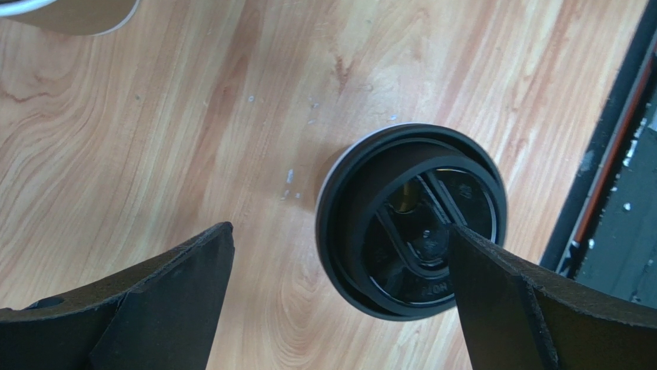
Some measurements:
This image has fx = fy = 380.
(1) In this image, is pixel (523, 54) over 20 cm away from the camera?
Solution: Yes.
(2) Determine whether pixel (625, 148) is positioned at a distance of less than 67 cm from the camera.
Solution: Yes.
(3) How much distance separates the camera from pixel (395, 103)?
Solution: 25.7 cm.
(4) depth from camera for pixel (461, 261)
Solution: 12.9 cm.
